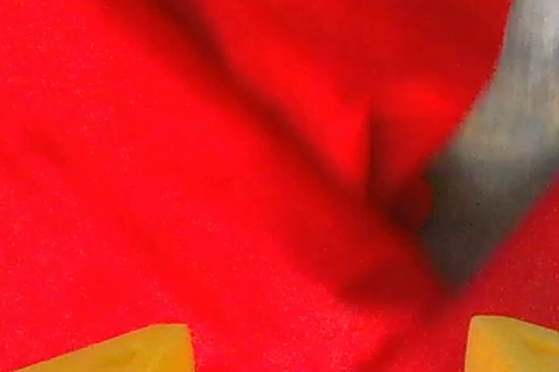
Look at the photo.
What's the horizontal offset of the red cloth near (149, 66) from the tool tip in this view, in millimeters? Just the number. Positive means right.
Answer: -42
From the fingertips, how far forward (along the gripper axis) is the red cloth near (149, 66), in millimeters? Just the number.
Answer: 68
